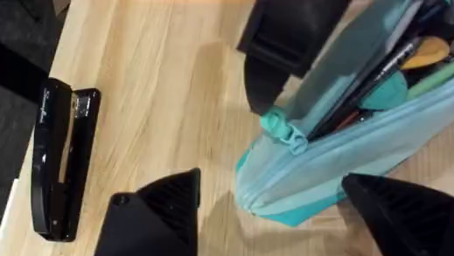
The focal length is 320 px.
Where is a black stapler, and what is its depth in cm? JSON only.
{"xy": [61, 158], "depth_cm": 35.3}
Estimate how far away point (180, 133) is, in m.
0.343
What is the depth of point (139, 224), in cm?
14.4
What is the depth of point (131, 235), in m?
0.138
